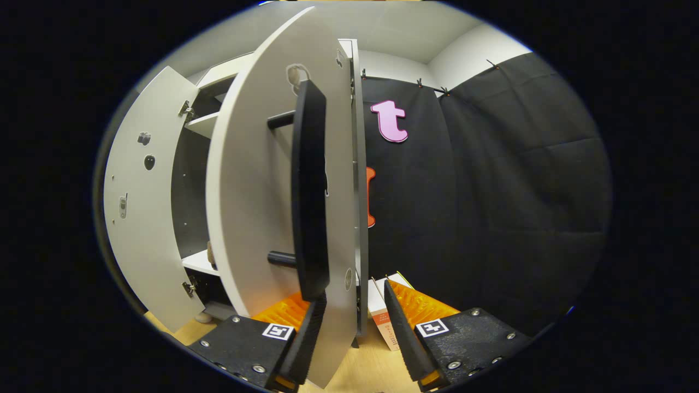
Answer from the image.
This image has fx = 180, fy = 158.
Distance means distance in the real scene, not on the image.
The spot at pixel (394,194) and the spot at pixel (430,278) sit about 59.0cm from each other.
The range from the camera to the spot at pixel (224,118) is 7.1cm.
The spot at pixel (419,171) is at a depth of 85.5cm.
The distance of the spot at pixel (419,171) from the spot at pixel (410,265) is about 56.7cm.
